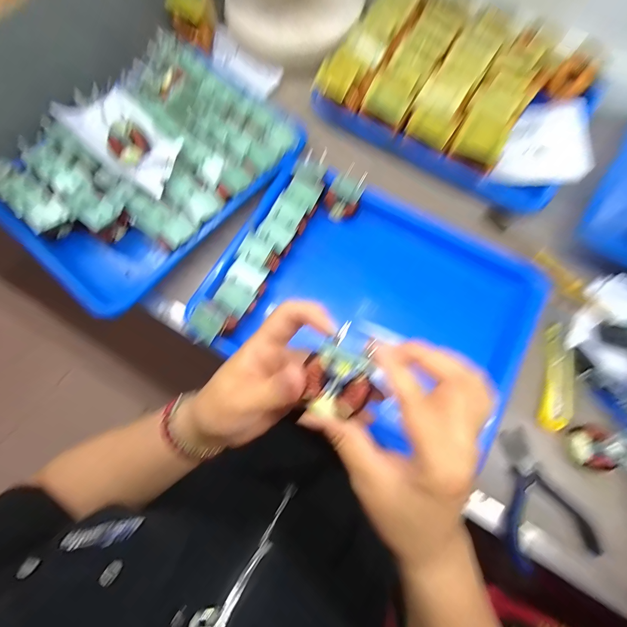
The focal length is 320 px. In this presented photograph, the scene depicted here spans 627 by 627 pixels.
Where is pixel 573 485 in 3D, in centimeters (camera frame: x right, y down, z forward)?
(25.5, 16.9, 31.1)

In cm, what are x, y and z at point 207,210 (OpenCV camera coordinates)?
(-12.4, -12.0, 37.0)

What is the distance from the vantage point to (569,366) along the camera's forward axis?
335 mm

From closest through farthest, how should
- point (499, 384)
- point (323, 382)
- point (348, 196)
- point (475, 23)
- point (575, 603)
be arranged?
point (323, 382) → point (499, 384) → point (348, 196) → point (475, 23) → point (575, 603)

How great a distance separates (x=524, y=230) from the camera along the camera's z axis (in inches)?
15.17

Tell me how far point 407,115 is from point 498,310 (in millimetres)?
253

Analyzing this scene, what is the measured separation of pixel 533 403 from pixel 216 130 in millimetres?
470

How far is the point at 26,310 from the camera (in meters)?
1.141

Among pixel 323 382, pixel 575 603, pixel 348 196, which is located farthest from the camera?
pixel 575 603

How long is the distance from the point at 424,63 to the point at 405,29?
60 millimetres

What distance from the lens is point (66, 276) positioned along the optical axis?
1.123 ft

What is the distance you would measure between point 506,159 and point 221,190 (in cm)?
36.3

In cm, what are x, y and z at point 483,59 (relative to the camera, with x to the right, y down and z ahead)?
(21.0, -31.6, 39.3)

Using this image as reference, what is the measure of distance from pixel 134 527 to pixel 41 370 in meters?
1.362

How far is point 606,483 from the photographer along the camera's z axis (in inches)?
11.86

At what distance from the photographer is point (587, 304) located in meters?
0.357

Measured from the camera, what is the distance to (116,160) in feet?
1.145

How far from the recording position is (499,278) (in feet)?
1.197

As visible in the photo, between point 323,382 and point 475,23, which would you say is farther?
point 475,23

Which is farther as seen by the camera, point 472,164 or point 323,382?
point 472,164

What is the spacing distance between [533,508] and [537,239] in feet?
0.965

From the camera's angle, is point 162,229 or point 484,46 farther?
point 484,46

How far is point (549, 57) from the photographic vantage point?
0.393 metres
